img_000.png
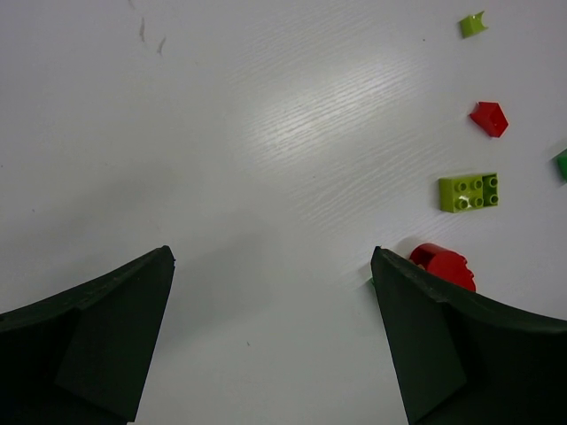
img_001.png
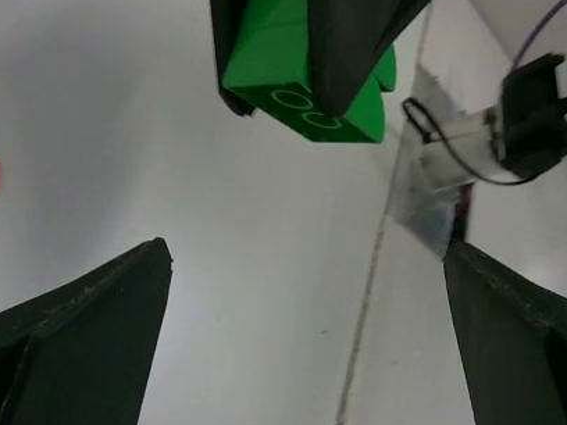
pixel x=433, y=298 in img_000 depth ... 90 mm
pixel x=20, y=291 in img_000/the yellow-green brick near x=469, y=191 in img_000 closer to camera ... Pixel x=20, y=291 in img_000
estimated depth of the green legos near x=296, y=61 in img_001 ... 155 mm
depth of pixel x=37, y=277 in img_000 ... 274 mm
